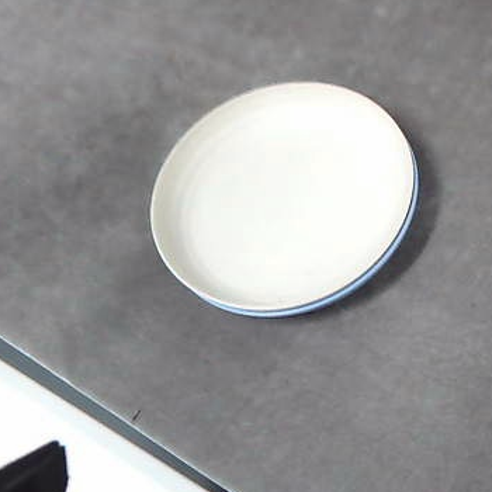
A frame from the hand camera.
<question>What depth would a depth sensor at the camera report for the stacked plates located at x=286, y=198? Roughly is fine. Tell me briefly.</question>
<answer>Depth: 50cm.</answer>
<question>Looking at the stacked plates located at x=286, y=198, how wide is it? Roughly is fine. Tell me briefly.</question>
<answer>I'd estimate 20cm.</answer>
